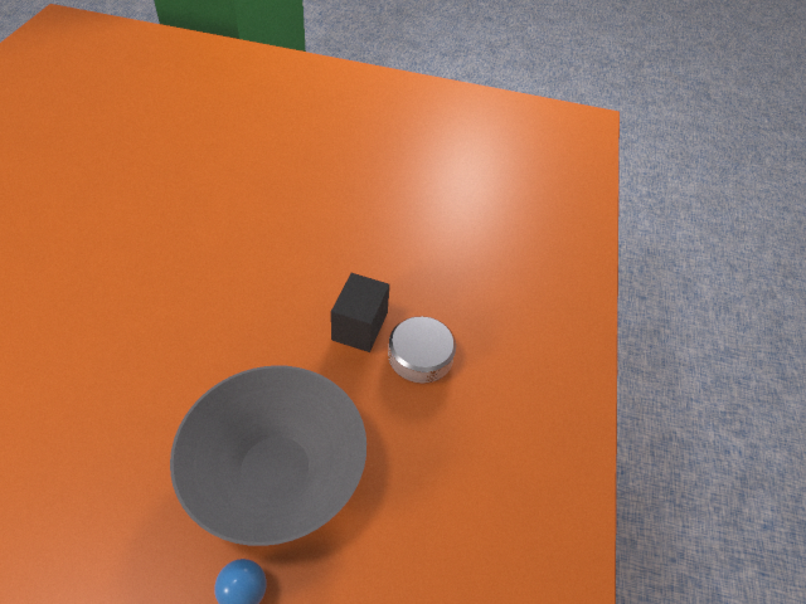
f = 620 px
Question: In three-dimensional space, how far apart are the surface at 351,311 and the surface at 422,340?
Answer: 9.6 cm

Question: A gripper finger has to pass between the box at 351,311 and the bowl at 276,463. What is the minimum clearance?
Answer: 8.3 cm

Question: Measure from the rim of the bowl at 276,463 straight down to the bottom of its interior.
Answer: 5.3 cm

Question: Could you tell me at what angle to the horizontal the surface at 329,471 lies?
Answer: 39°

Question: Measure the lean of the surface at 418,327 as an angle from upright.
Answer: 90°

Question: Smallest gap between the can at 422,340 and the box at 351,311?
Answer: 2.0 cm

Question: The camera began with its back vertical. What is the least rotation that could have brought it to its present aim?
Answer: 51°

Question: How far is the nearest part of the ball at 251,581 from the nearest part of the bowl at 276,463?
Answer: 1.9 cm

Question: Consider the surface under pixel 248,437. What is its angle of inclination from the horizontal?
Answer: 38°

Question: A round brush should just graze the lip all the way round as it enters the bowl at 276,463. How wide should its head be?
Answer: 19.6 cm

